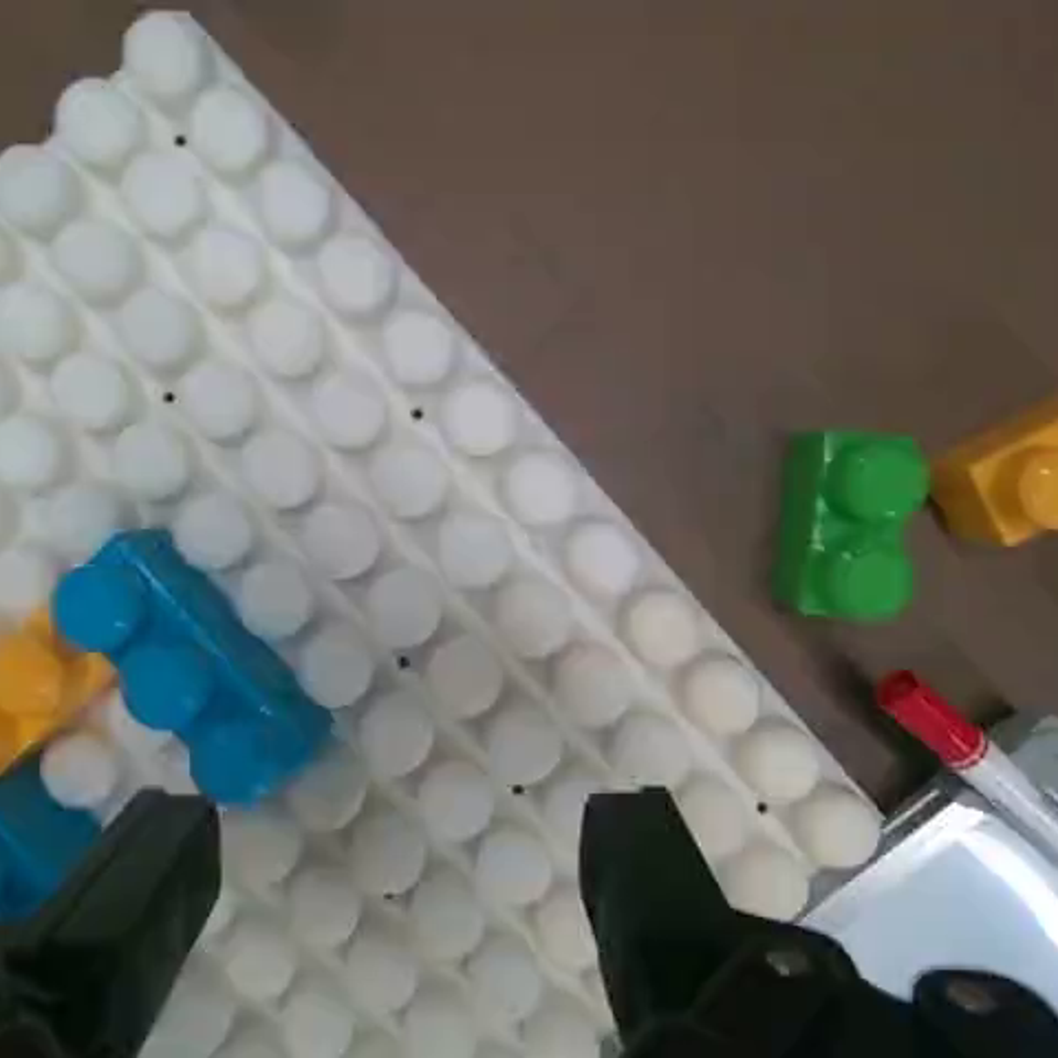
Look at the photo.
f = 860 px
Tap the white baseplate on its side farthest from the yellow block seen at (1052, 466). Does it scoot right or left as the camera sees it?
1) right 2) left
1
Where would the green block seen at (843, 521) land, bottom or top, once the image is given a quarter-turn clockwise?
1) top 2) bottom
2
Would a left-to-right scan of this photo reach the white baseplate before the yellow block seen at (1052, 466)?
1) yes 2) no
1
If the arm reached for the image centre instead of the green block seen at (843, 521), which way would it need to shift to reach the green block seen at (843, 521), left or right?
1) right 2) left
1
